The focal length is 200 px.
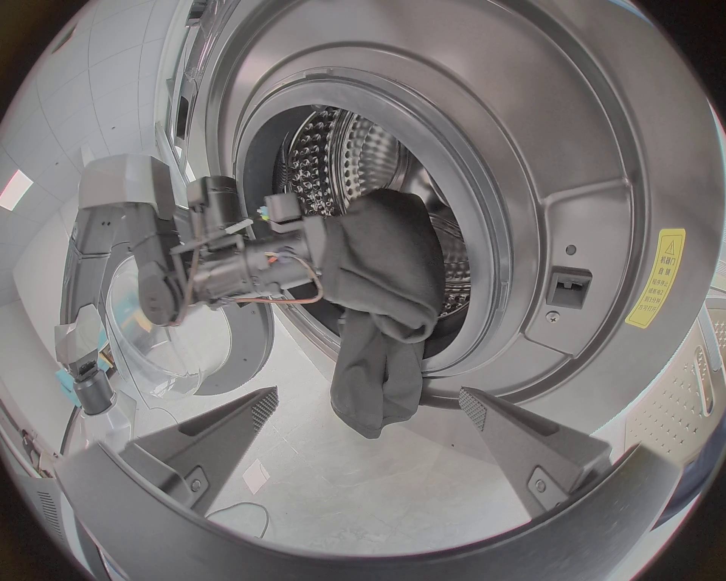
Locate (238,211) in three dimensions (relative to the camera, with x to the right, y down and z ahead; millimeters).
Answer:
(-121, -76, 161)

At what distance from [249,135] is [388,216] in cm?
14.7

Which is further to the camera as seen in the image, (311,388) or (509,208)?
(311,388)

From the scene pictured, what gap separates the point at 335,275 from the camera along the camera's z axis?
14.6cm

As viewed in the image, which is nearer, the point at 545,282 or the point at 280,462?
the point at 545,282

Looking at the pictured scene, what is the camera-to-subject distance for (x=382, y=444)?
1.359 ft

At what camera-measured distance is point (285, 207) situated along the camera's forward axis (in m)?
0.18

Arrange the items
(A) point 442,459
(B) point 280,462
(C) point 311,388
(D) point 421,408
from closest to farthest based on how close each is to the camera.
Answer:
(D) point 421,408, (A) point 442,459, (B) point 280,462, (C) point 311,388

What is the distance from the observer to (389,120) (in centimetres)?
7.5

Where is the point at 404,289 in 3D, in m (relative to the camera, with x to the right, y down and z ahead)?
(0.029, -0.001, 0.136)

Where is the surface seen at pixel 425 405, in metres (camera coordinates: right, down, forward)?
(0.089, 0.165, 0.252)

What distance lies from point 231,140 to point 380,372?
32.1cm

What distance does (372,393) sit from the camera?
0.22 m

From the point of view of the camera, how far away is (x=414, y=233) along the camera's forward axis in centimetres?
14.8

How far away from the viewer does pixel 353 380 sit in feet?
0.72

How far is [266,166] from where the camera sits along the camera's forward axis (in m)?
0.20

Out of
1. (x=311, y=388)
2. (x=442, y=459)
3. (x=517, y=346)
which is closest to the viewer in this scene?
(x=517, y=346)

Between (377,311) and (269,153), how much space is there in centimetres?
20.6

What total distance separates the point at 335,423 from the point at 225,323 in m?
0.41

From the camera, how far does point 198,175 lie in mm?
255

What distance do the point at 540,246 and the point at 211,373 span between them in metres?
0.54

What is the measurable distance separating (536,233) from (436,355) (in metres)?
0.14

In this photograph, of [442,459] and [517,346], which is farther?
[442,459]
